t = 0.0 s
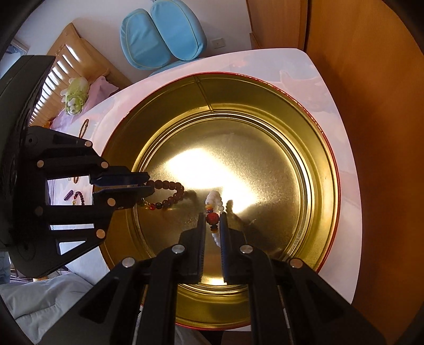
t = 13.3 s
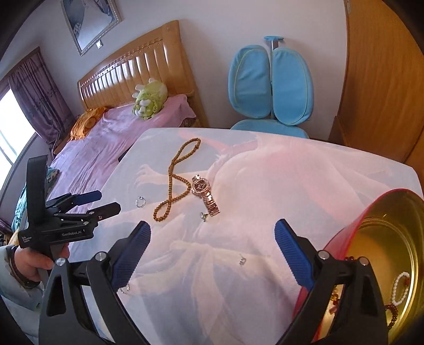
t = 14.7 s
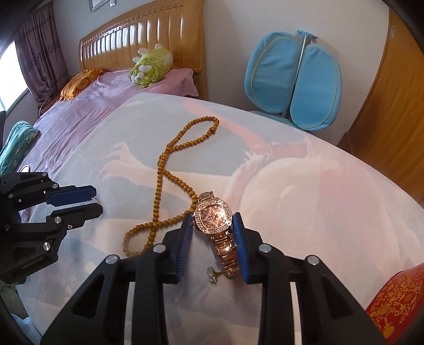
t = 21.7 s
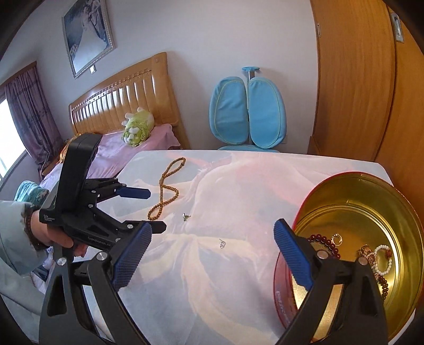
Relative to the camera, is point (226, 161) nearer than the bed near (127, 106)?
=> yes
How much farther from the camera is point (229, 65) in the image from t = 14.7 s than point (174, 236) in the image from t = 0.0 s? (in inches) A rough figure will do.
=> 26 inches
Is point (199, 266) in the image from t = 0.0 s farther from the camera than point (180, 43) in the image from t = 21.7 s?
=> no
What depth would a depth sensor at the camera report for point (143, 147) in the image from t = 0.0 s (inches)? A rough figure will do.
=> 9 inches
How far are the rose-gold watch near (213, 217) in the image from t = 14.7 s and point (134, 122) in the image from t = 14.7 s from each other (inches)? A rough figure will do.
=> 8 inches
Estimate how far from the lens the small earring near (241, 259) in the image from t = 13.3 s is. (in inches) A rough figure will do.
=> 7 inches
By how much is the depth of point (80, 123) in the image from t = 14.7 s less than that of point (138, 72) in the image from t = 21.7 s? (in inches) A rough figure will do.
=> 14 inches
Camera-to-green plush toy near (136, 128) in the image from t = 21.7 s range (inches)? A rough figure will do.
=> 38 inches
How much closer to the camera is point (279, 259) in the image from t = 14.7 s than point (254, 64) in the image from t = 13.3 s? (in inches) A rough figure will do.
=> 22 inches
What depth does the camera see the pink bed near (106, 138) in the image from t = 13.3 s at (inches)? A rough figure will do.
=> 41 inches
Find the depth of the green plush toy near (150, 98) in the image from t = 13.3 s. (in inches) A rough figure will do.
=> 34 inches
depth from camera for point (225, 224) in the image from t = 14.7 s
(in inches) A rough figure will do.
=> 5 inches
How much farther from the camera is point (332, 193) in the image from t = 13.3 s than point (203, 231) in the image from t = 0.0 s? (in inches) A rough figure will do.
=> 4 inches
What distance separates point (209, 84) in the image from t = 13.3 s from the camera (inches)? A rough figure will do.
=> 43 inches
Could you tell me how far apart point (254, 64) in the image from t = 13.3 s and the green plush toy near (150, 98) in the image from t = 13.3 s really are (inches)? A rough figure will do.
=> 25 inches
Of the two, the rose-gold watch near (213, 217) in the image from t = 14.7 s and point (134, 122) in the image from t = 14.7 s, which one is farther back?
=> point (134, 122) in the image from t = 14.7 s
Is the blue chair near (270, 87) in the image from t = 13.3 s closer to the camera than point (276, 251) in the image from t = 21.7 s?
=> no
